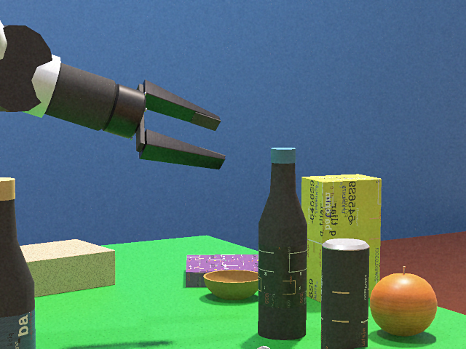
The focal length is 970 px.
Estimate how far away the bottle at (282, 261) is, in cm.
117.7
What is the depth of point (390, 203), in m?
5.727
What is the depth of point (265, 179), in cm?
526.7
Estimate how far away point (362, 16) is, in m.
5.495
